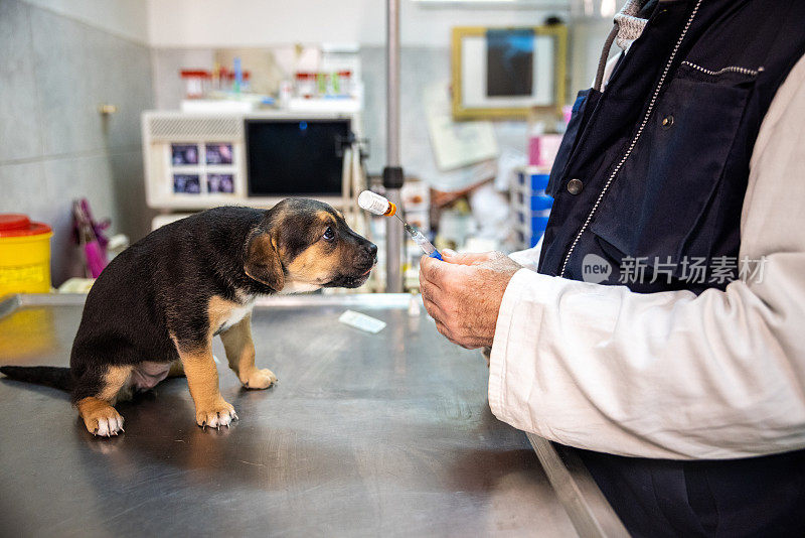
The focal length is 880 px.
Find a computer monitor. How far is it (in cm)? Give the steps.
Pixel: (295, 156)
Edge pixels: (247, 160), (342, 152)
Size in the image = √((342 - 247)² + (160 - 152)²) = 95 px
True size ≈ 26.9 cm
Depth = focal length · true size / size in the image = 880 · 26.9 / 95 = 249.2 cm
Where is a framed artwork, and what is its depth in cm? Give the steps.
Pixel: (507, 71)
Edge pixels: (453, 82), (566, 59)
Size in the image = √((566 - 453)² + (82 - 59)²) = 115 px
True size ≈ 39.7 cm
Depth = focal length · true size / size in the image = 880 · 39.7 / 115 = 303.8 cm
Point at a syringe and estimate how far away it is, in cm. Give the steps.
Pixel: (389, 211)
Edge pixels: (361, 192), (441, 257)
Size in the image = √((441 - 361)² + (257 - 192)²) = 103 px
True size ≈ 12.8 cm
Depth = focal length · true size / size in the image = 880 · 12.8 / 103 = 109.4 cm
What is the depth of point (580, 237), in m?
1.044
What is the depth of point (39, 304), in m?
1.573
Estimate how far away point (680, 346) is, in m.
0.875
